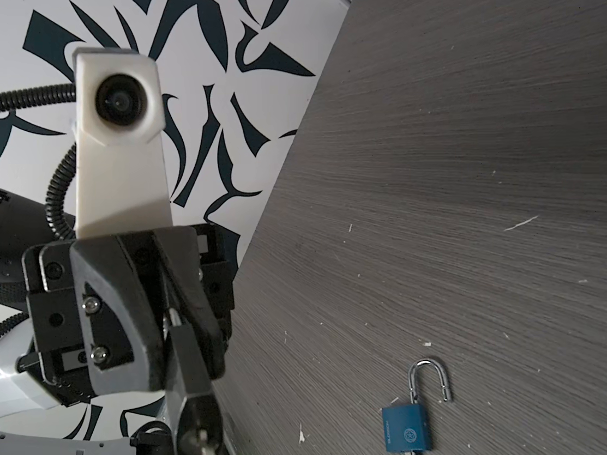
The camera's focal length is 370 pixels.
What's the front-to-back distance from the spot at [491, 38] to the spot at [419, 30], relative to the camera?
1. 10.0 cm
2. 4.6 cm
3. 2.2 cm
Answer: 1
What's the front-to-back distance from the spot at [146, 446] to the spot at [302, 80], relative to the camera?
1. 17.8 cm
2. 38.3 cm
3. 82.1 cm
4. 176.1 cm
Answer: 2
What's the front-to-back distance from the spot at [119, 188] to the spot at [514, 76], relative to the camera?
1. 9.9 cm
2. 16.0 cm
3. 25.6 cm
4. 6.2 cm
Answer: 3
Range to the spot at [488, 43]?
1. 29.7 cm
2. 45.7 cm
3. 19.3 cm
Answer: 2
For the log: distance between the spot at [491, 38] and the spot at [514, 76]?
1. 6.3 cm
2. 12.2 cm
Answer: 1
